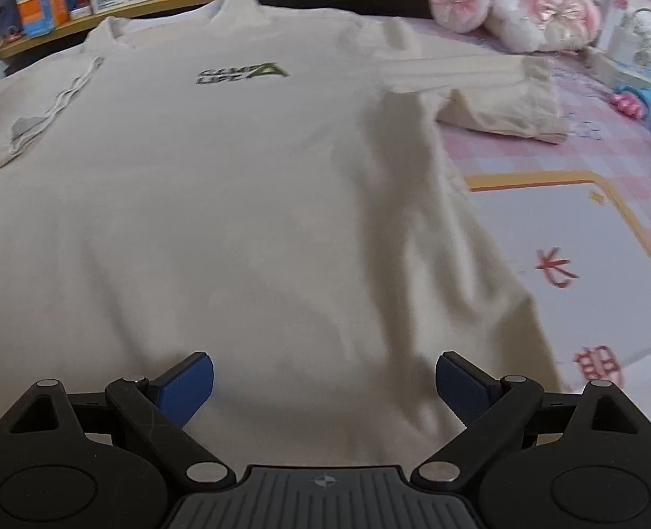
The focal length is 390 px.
the cream T-shirt @ (209, 208) distance from viewpoint (mm) = 208
range to the spot at (282, 431) (mm) = 142
the spot at (133, 291) observed depth (mm) = 176
